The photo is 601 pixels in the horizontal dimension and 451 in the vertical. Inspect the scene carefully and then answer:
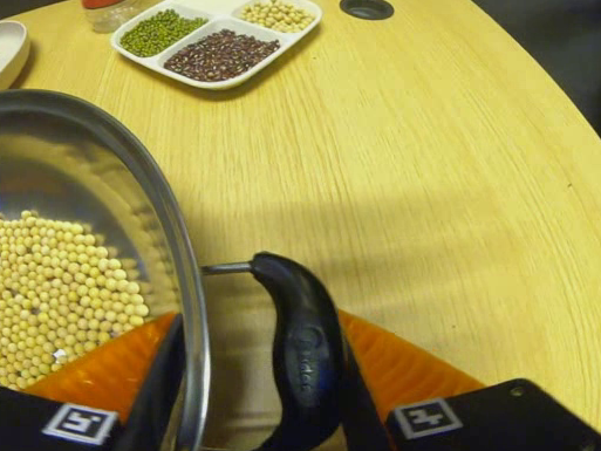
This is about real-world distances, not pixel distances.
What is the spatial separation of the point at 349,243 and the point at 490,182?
10.1cm

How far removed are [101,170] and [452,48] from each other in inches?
11.78

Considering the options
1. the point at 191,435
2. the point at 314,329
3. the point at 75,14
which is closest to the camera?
the point at 191,435

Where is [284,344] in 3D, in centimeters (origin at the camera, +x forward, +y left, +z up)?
(11.8, 0.4, -4.5)

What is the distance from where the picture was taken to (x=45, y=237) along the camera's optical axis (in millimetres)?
181

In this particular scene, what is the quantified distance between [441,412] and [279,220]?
0.14m

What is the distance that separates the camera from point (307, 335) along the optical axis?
117mm

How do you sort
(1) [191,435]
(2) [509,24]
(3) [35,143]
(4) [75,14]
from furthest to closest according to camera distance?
(2) [509,24] > (4) [75,14] > (3) [35,143] > (1) [191,435]

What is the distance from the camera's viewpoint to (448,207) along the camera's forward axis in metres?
0.20

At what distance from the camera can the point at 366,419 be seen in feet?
0.28

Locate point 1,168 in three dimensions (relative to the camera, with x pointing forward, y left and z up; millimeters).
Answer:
(167, 173, 31)

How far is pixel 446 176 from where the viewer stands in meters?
0.21

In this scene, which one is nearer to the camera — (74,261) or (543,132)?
(74,261)

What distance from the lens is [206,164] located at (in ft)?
0.72

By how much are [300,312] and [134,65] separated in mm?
277

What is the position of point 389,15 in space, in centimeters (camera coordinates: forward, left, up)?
(30.4, -9.5, 22.3)

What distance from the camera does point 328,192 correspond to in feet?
0.68

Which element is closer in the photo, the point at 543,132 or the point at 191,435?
the point at 191,435

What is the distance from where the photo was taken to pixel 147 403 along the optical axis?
0.09m

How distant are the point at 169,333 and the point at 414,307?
113 mm

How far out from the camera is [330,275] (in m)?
0.18

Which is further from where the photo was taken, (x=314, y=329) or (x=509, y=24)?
(x=509, y=24)

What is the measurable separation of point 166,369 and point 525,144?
0.845 ft
